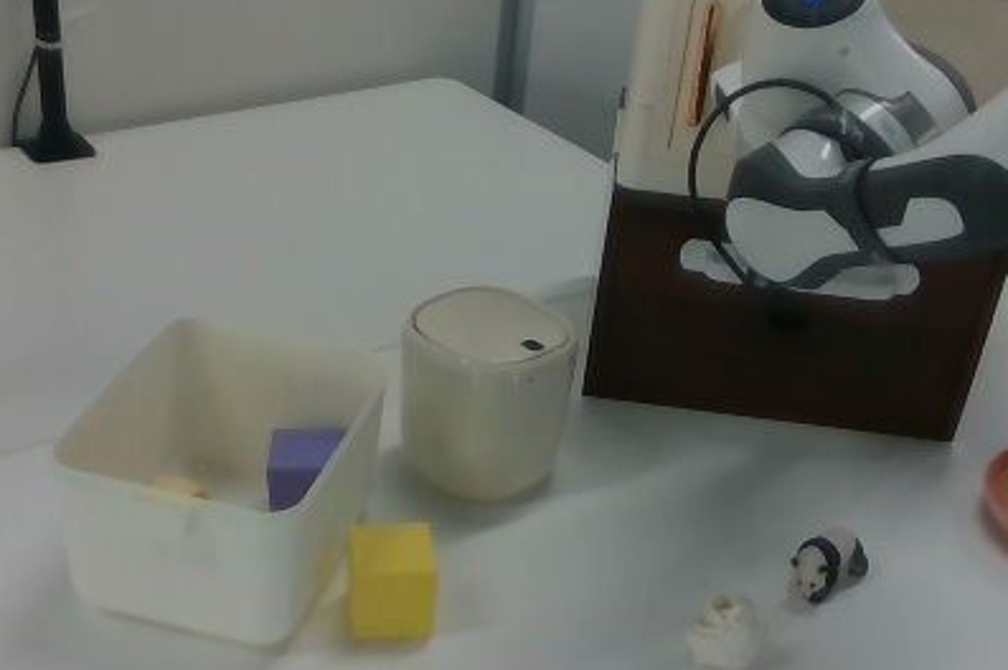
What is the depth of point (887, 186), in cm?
89.8
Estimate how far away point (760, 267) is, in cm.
103.2
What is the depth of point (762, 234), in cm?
100.3
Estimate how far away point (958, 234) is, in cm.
87.7
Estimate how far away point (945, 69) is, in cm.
102.6
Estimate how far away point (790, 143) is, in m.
1.006
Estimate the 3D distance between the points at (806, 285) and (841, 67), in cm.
14.3
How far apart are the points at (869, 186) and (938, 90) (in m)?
0.142
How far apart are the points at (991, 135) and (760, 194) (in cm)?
18.3
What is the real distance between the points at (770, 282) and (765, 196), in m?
0.242
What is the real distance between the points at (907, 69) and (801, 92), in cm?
7.2
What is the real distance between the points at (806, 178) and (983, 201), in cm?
14.8
